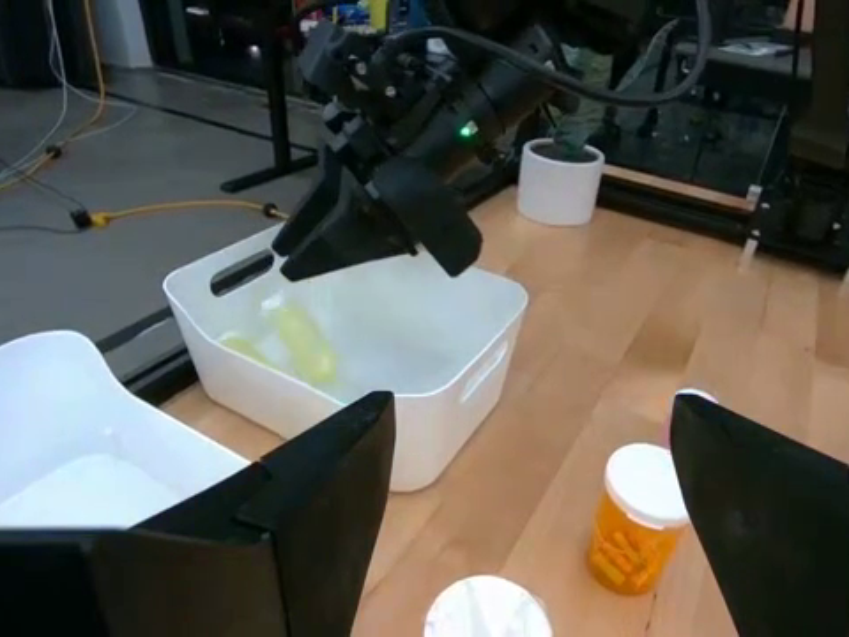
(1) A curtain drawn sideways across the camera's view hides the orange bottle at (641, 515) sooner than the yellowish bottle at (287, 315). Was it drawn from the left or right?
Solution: right
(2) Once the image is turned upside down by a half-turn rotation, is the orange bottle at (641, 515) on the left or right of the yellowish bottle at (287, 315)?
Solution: left
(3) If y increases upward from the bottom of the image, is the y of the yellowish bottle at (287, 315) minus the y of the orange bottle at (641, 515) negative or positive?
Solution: positive
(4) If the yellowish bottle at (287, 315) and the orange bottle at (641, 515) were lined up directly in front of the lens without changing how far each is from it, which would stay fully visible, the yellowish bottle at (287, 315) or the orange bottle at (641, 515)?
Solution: the orange bottle
